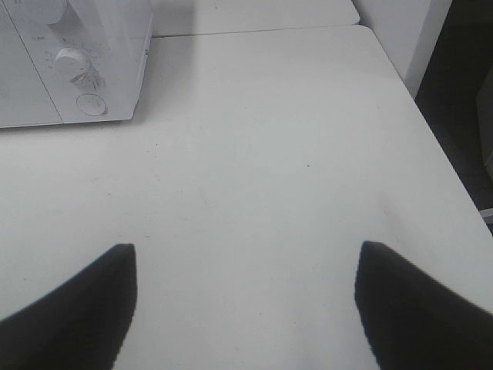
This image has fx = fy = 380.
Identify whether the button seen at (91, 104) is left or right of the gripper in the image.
Left
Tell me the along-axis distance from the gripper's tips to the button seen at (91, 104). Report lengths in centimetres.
About 39.9 centimetres
